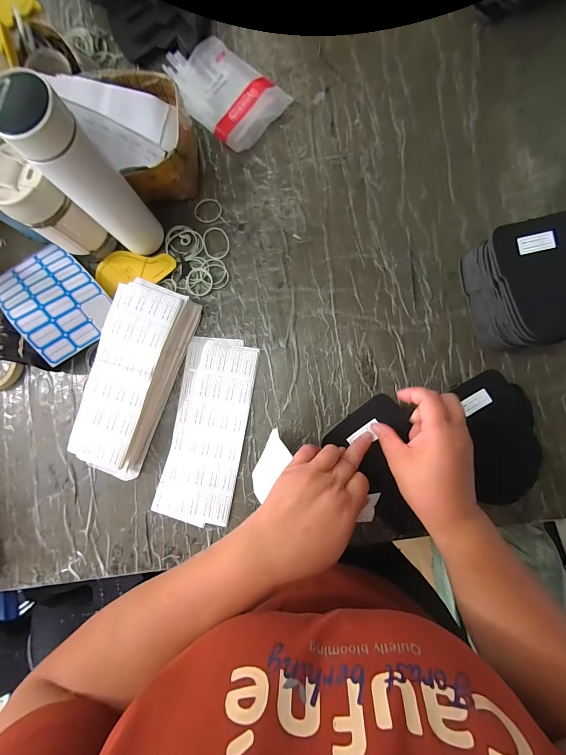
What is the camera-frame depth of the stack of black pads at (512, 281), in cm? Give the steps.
Edge pixels: (512, 223), (512, 349)
Actual size across the line of sight ~ 16.6 cm
Size in the image = 349 - 223 = 126 px
Focal length ~ 310 px
Depth = focal length * actual size / size in the image = 310 * 16.6 / 126 = 40.8 cm
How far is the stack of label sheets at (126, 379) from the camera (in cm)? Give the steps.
Edge pixels: (165, 288), (94, 468)
Actual size across the line of sight ~ 28.3 cm
Size in the image = sqrt((165 - 94)**2 + (468 - 288)**2) = 193 px
Depth = focal length * actual size / size in the image = 310 * 28.3 / 193 = 45.5 cm
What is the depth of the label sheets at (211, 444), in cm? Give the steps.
Edge pixels: (230, 339), (187, 523)
Actual size across the line of sight ~ 28.3 cm
Size in the image = sqrt((230 - 187)**2 + (523 - 339)**2) = 189 px
Depth = focal length * actual size / size in the image = 310 * 28.3 / 189 = 46.4 cm
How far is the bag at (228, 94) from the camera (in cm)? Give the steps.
Edge pixels: (168, 54), (263, 133)
Actual size across the line of sight ~ 19.3 cm
Size in the image = sqrt((263 - 168)**2 + (133 - 54)**2) = 124 px
Depth = focal length * actual size / size in the image = 310 * 19.3 / 124 = 48.2 cm
